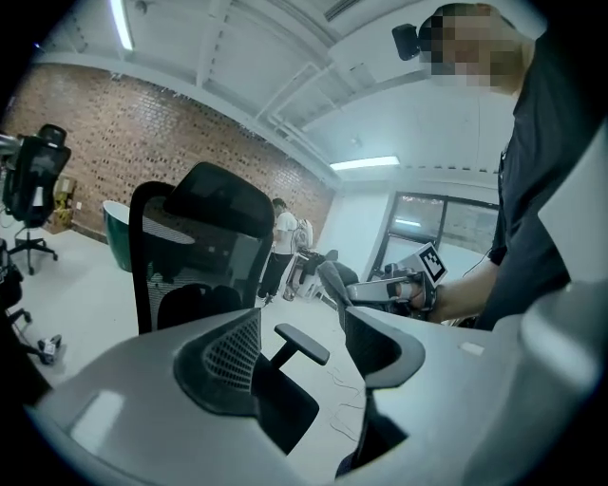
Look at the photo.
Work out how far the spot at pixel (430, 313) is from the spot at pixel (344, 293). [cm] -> 14.9 centimetres.
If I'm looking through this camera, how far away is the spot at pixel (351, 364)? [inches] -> 50.8 inches.
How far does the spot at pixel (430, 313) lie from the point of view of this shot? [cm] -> 16.1 centimetres.
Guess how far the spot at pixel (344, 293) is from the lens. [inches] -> 6.6 inches.
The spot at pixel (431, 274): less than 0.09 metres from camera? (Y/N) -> N.
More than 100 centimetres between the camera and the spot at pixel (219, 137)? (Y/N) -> Y.
